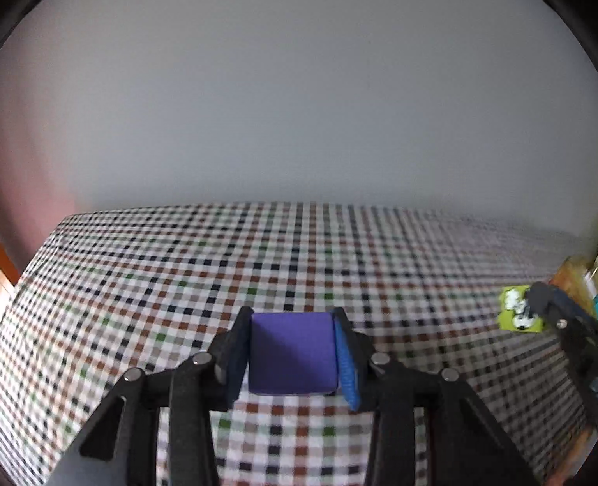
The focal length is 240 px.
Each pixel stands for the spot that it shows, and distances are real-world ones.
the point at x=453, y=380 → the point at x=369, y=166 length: 36.8 cm.
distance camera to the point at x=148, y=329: 22.8 cm.
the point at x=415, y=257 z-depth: 33.9 cm.
